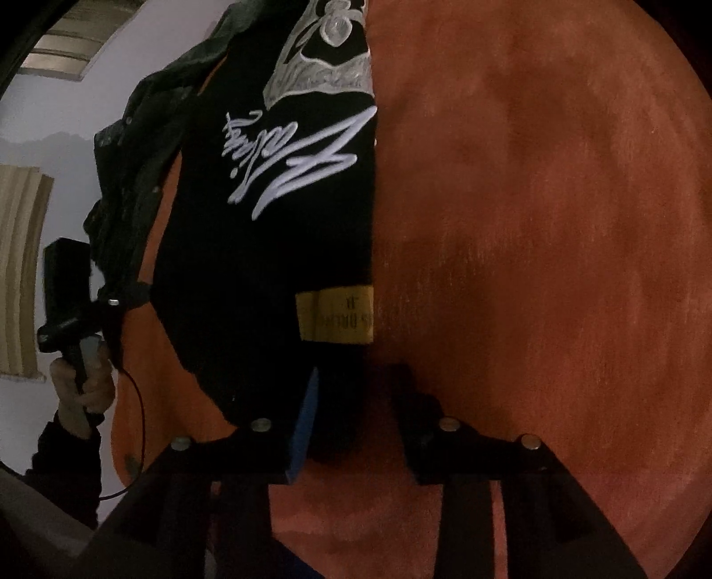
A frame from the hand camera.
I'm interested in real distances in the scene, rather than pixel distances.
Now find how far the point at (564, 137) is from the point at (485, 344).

Estimated: 10.3 centimetres.

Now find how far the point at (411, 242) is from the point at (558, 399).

Estimated: 9.2 centimetres.

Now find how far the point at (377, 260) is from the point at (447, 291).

Estimated: 3.6 centimetres.

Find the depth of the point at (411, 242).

Roughly 12.0 centimetres from the viewpoint.

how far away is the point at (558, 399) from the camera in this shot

The depth is 7.9 centimetres.

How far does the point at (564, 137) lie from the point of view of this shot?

Estimated at 8.1 centimetres.

